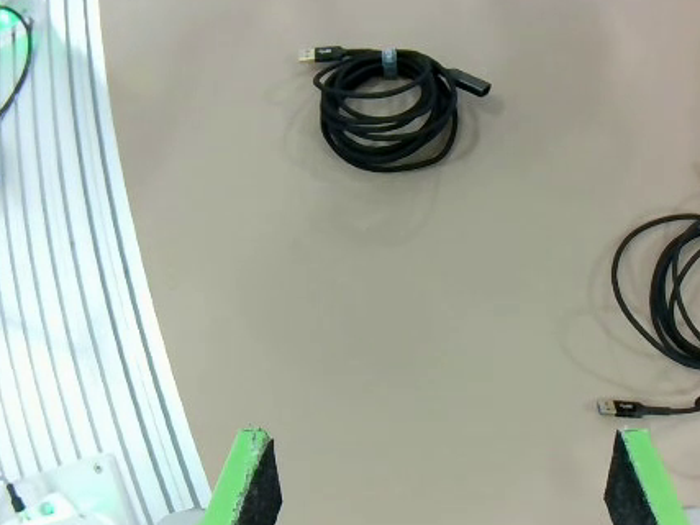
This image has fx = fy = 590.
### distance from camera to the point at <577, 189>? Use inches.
~17.2 inches

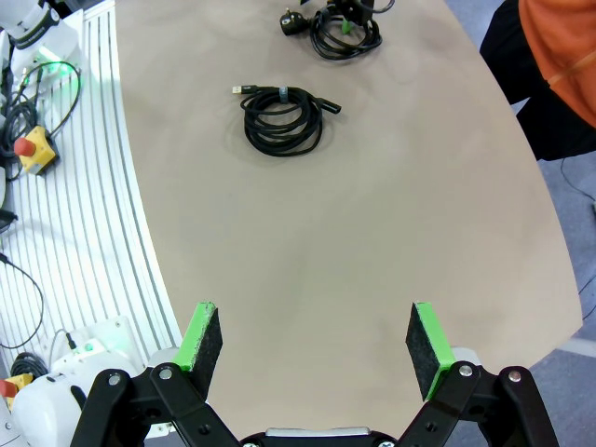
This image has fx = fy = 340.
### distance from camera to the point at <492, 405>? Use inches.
~3.5 inches

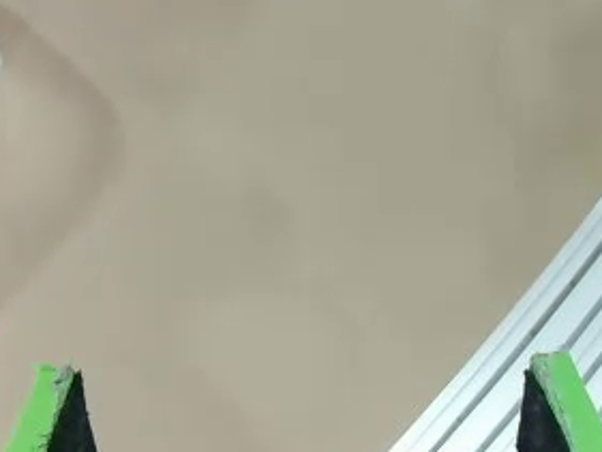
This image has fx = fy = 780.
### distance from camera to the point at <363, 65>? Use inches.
~19.9 inches

